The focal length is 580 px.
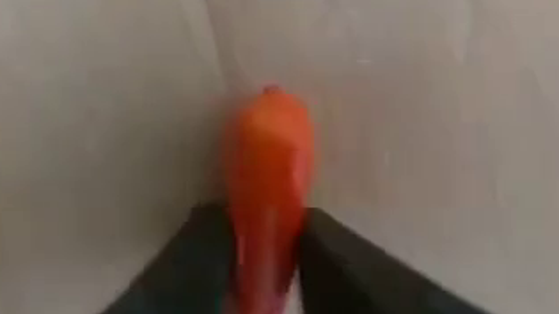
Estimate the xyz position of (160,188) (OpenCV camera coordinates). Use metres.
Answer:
(-0.021, 0.006, 0.101)

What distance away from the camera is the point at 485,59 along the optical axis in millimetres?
109

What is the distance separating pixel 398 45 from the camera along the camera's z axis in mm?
104

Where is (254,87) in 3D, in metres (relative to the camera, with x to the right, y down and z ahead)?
(-0.005, -0.012, 0.100)

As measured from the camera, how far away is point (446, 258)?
0.119 meters

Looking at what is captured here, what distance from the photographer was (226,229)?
9.5cm

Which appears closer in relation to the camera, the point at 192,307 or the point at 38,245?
the point at 192,307

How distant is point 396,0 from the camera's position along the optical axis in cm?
10.2

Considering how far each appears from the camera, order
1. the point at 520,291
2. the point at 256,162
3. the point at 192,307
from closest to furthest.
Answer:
1. the point at 192,307
2. the point at 256,162
3. the point at 520,291

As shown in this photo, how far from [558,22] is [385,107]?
3.5 centimetres

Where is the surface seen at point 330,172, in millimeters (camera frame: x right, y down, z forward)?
(9, 3, 108)

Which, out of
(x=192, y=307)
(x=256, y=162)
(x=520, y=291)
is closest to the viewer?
(x=192, y=307)

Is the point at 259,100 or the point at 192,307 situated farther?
the point at 259,100

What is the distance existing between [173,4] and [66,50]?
1.9cm

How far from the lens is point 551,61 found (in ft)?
0.368

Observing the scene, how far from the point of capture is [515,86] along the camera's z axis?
0.112 m

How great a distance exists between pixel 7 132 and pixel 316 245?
54 mm

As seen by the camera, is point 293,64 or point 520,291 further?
point 520,291

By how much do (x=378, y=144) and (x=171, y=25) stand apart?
0.142ft

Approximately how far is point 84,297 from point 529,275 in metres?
0.089

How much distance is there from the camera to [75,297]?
102 mm

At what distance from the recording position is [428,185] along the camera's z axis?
113mm
